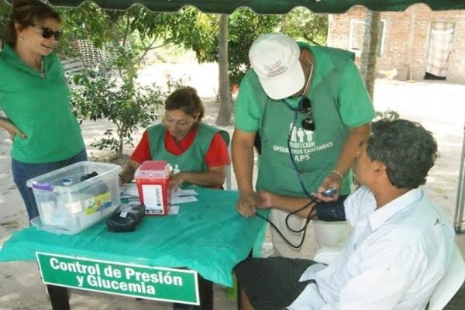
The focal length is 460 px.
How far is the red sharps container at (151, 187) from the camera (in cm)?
206.6
